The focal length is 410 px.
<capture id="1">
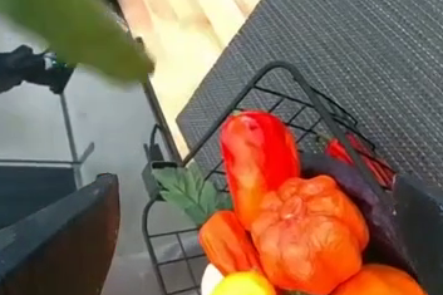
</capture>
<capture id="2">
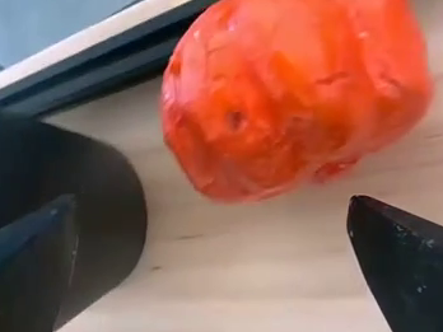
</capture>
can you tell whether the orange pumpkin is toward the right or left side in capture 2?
Right.
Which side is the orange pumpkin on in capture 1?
Right.
